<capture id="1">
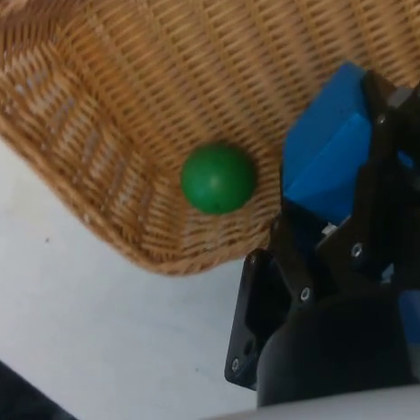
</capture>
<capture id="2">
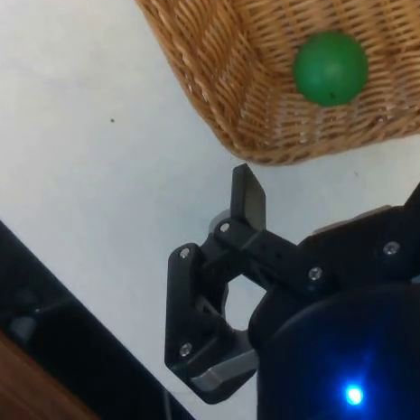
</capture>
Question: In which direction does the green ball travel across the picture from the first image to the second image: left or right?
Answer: Right.

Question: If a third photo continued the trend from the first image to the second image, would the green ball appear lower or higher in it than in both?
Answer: Higher.

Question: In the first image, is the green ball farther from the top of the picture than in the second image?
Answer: Yes.

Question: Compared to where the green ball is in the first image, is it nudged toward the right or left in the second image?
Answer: Right.

